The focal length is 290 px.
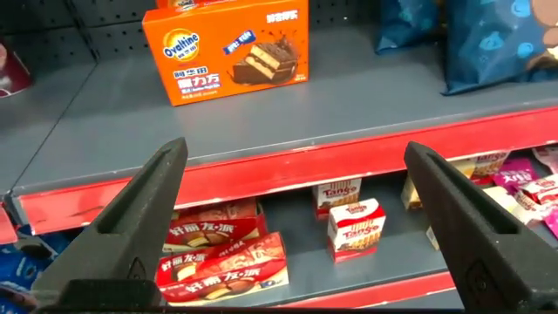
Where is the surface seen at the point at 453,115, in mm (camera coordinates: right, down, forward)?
(179, -41, 292)

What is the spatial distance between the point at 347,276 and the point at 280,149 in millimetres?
430

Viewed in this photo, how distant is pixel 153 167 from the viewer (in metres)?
0.102

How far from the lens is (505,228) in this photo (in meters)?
0.080

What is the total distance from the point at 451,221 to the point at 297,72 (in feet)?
0.982

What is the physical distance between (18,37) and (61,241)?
1.413 feet

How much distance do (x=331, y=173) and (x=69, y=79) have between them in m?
0.436

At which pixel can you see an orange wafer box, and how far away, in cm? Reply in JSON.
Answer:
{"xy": [228, 52], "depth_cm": 32.9}

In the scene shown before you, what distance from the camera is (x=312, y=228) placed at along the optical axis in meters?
0.678

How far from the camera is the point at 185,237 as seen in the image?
61.3cm

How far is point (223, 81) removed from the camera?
1.148 ft

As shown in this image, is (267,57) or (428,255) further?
(428,255)

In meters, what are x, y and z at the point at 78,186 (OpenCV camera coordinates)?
(-0.200, 0.031, 0.284)

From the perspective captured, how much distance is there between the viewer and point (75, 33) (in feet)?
1.494

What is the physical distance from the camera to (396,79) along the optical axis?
35.3 centimetres

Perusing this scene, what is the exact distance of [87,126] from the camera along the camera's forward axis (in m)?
0.349

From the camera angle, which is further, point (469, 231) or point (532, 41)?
point (532, 41)

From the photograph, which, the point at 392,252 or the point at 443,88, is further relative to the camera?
the point at 392,252
